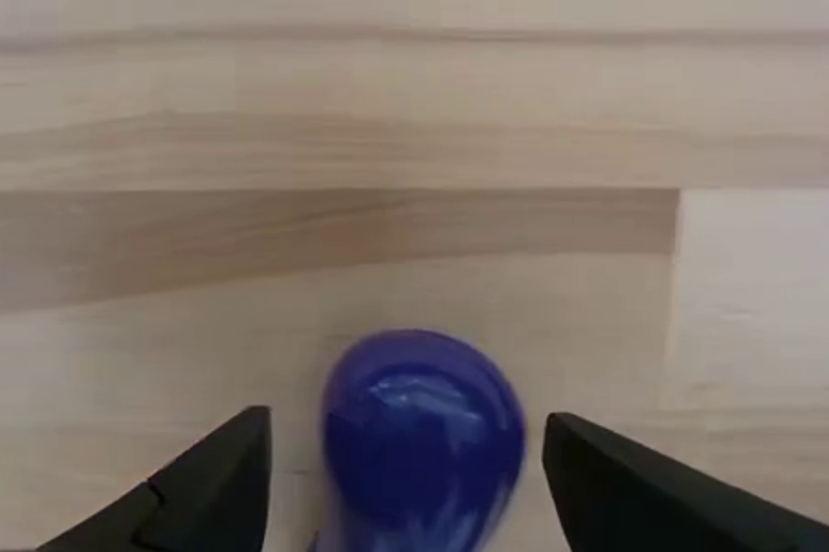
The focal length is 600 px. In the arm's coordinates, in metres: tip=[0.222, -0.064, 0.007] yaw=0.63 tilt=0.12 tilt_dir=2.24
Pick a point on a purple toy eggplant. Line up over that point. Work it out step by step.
Purple toy eggplant: at (422, 419)
Where the gripper would land: (406, 438)
Error right in the image ≈ 0.001 m
Error up in the image ≈ 0.008 m
Image right, in the arm's axes = (cos(yaw), sin(yaw)) = (cos(0.63), sin(0.63)) = (0.808, 0.589)
Image up, in the arm's axes = (-sin(yaw), cos(yaw)) = (-0.589, 0.808)
Move = error right × image right + error up × image up = 0.001 × (0.808, 0.589) + 0.008 × (-0.589, 0.808) = (-0.004, 0.007) m
Target = tip + move = (0.222, -0.064) + (-0.004, 0.007) = (0.218, -0.057) m
Distance to move = √((-0.004)² + 0.007²) = 0.008 m
Lined up before the move (within 0.02 m)? 0.008 < 0.02, so yes
